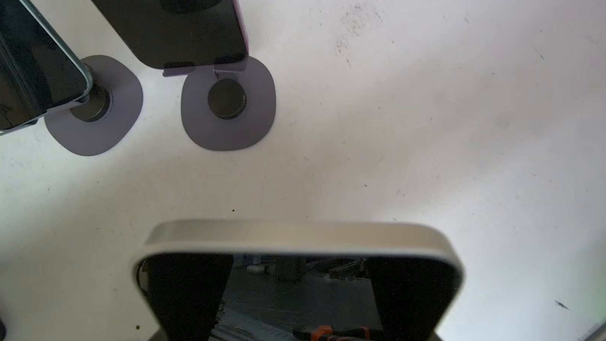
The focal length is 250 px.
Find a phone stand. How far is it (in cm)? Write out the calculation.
Location: (90, 127)
Endpoints: (69, 150), (125, 66)
Size in the image = √((125 − 69)² + (150 − 66)²) = 101 px
Actual size ≈ 8.3 cm
Depth = focal length × actual size / size in the image = 250 × 8.3 / 101 = 20.5 cm
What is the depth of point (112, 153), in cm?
21.6
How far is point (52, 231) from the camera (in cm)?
20.6
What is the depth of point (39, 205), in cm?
21.0
